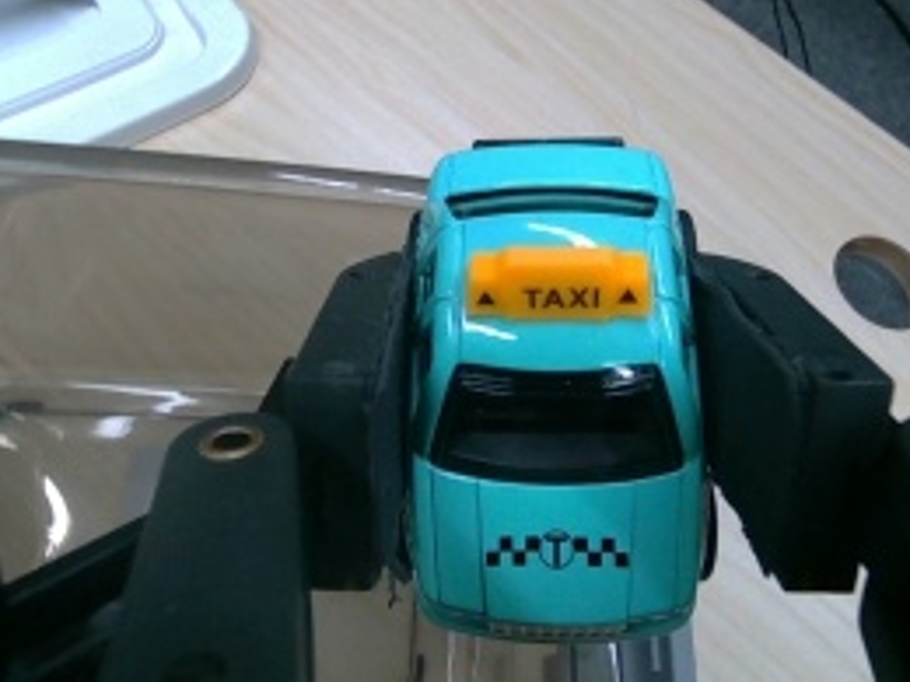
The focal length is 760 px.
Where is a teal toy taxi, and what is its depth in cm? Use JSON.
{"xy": [551, 407], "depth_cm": 8.4}
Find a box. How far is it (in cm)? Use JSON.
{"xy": [8, 368], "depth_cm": 28.8}
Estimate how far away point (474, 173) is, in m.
0.099
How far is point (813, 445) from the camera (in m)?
0.072
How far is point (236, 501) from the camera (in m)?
0.060
